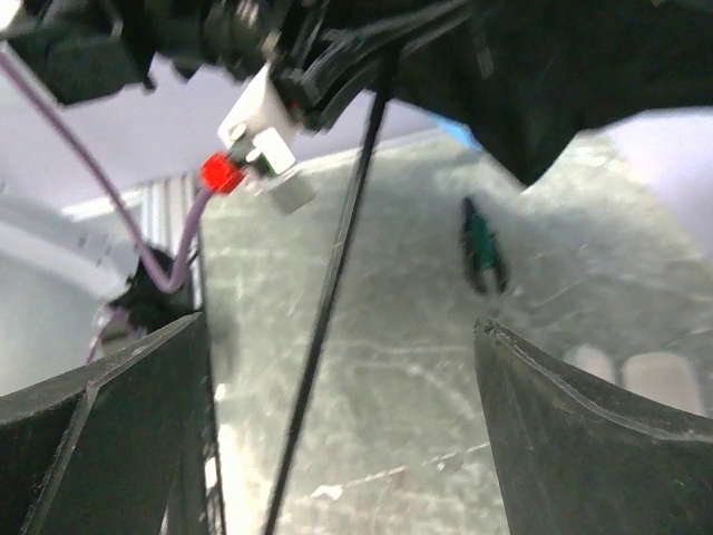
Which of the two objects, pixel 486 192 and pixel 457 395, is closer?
pixel 457 395

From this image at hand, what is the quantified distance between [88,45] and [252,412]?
457 millimetres

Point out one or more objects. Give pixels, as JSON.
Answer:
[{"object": "shaft", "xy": [332, 302]}]

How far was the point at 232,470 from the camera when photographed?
0.582m

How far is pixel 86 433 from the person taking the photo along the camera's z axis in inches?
3.27

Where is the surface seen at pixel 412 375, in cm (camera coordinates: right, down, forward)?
(7.3, 13.9, 62.5)

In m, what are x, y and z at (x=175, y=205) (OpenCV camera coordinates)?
(-0.310, -0.106, 0.825)

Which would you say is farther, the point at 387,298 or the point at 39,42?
the point at 387,298

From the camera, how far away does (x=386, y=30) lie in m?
0.283

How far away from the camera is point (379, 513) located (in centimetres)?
54.2

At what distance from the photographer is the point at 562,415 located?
81mm

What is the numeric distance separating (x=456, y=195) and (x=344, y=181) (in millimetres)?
188

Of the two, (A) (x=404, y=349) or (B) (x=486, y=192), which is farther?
(B) (x=486, y=192)

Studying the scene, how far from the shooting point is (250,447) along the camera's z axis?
595mm

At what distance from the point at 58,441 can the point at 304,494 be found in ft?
1.767

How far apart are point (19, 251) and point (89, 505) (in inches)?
19.75

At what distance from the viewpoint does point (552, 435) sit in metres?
0.086

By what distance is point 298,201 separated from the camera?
0.965 ft
